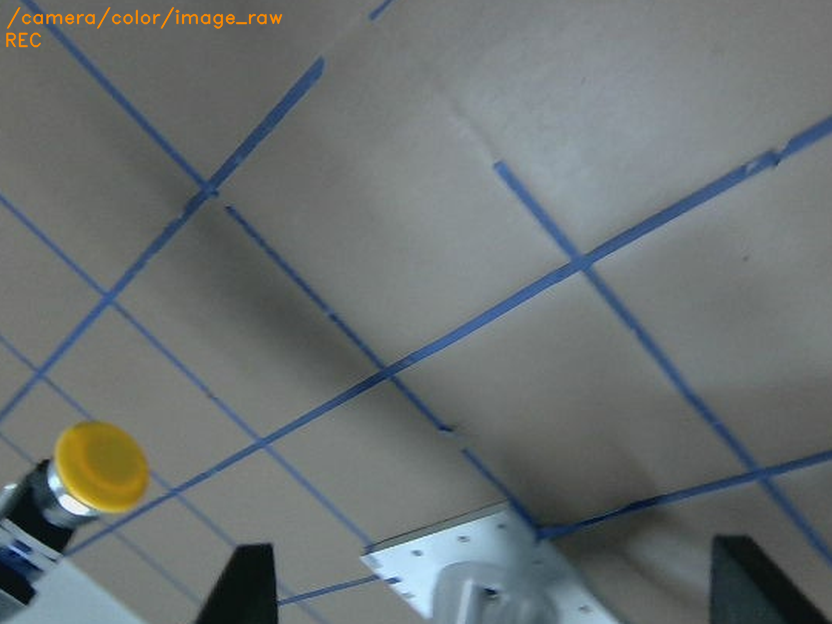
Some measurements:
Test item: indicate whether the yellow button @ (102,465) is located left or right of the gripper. left
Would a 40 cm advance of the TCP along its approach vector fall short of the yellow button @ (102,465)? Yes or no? no
